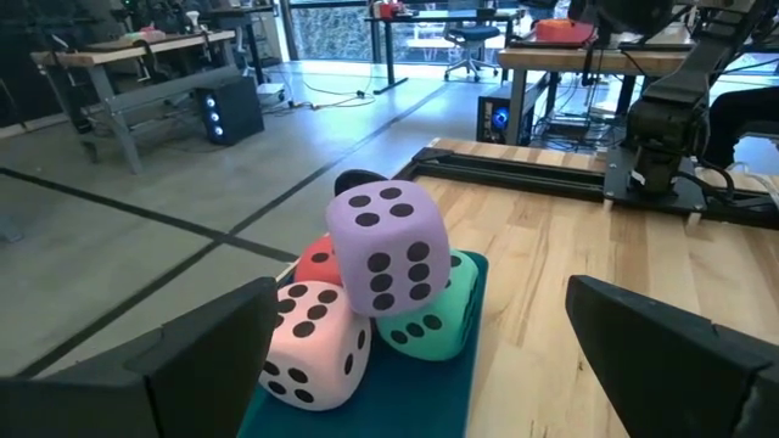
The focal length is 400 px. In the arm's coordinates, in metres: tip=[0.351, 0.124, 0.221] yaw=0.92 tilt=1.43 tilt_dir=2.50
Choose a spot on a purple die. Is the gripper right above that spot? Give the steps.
Purple die: at (390, 247)
Where the gripper would land: below the image
Offset right in the image ≈ -0.017 m
Offset up in the image ≈ 0.141 m
Image right, in the arm's axes = (cos(yaw), sin(yaw)) = (cos(0.92), sin(0.92)) = (0.606, 0.796)
Image up, in the arm's axes = (-sin(yaw), cos(yaw)) = (-0.796, 0.606)
Move = offset right × image right + offset up × image up = -0.017 × (0.606, 0.796) + 0.141 × (-0.796, 0.606) = (-0.123, 0.072) m
New position = tip + move = (0.351, 0.124) + (-0.123, 0.072) = (0.228, 0.196) m
Distance to move = √((-0.123)² + 0.072²) = 0.143 m
Lined up (within 0.02 m)? 0.143 ≥ 0.02, so no
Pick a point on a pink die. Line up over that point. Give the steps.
Pink die: at (314, 344)
Where the gripper would land: below the image
Offset right in the image ≈ -0.077 m
Offset up in the image ≈ 0.124 m
Image right, in the arm's axes = (cos(yaw), sin(yaw)) = (cos(0.92), sin(0.92)) = (0.606, 0.796)
Image up, in the arm's axes = (-sin(yaw), cos(yaw)) = (-0.796, 0.606)
Move = offset right × image right + offset up × image up = -0.077 × (0.606, 0.796) + 0.124 × (-0.796, 0.606) = (-0.145, 0.014) m
New position = tip + move = (0.351, 0.124) + (-0.145, 0.014) = (0.206, 0.138) m
Distance to move = √((-0.145)² + 0.014²) = 0.146 m
Already lined up (within 0.02 m)? 0.146 ≥ 0.02, so no
